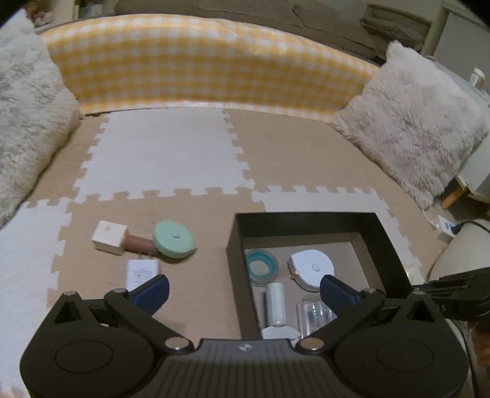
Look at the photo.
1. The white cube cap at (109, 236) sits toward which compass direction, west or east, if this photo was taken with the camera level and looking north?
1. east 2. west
2
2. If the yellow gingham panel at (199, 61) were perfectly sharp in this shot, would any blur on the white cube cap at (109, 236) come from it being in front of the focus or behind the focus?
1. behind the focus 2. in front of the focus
2
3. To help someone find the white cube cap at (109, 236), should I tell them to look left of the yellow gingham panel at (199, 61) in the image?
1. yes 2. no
1
